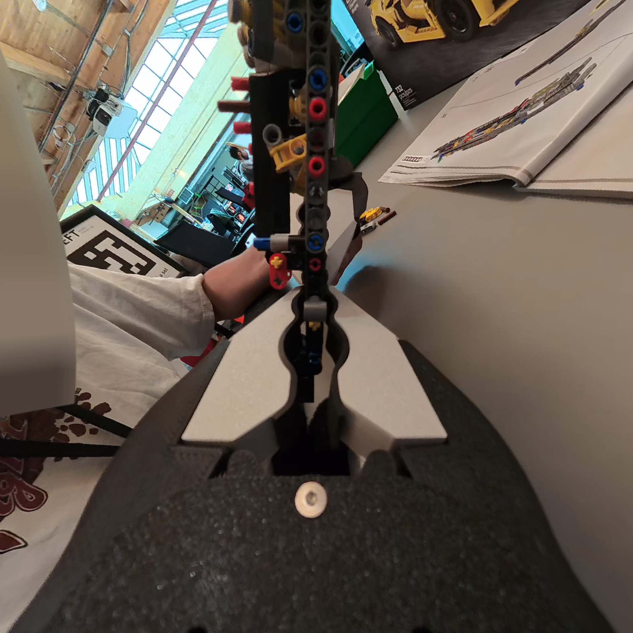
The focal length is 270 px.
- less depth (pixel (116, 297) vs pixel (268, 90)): pixel (268, 90)
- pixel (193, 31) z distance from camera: 465.1cm
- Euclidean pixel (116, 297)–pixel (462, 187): 43.8cm
